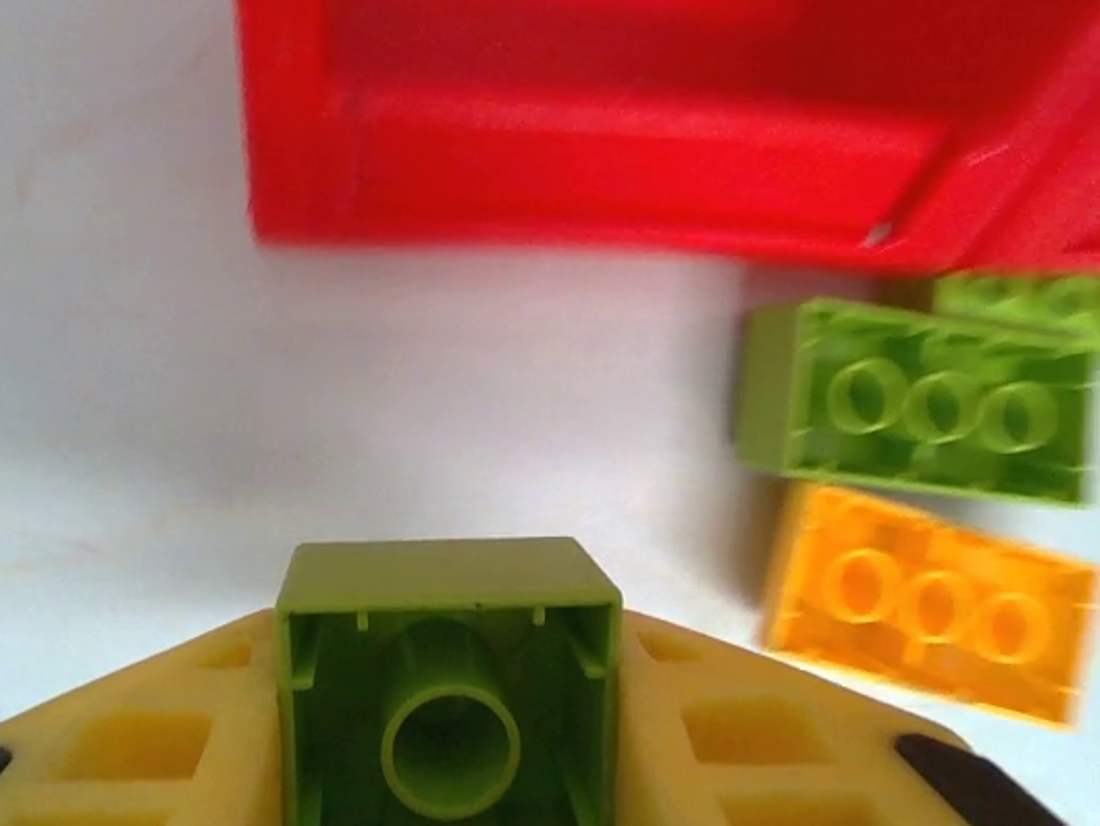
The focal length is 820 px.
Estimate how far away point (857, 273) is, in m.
0.172
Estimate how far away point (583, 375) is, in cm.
16.2
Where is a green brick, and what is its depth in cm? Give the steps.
Location: (450, 677)
Edges: (279, 695), (616, 695)
Size in pixels = 616 − 279 = 337 px
Real size ≈ 3.0 cm
Distance from the camera = focal length × real size / size in pixels = 820 × 3.0 / 337 = 7.3 cm
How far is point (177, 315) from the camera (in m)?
0.150
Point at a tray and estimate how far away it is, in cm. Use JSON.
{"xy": [599, 167], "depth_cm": 12.3}
